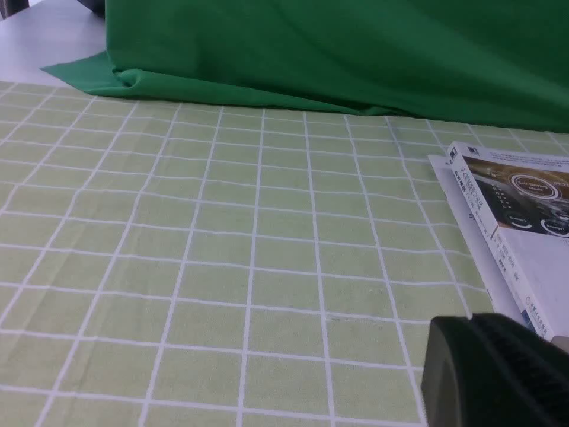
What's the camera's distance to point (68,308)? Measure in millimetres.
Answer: 346 mm
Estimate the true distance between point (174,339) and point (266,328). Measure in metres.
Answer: 0.059 m
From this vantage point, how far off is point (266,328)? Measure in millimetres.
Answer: 345 mm
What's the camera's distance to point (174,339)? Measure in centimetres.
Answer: 33.1 cm
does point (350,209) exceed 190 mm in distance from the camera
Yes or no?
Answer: yes
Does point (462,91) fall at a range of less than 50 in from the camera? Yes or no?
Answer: yes
